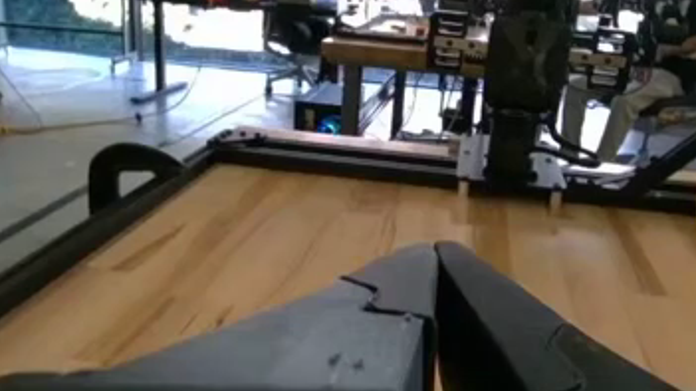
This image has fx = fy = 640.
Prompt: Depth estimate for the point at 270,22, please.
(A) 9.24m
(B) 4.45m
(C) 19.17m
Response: (B)

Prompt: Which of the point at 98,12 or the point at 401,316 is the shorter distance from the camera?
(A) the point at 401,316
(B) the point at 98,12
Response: (A)

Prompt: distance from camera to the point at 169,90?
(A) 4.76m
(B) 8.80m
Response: (A)

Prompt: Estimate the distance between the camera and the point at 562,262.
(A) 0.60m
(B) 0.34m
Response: (A)

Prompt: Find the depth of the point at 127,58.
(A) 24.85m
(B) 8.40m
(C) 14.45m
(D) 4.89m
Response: (D)

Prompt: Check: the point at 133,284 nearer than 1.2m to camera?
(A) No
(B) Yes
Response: (B)

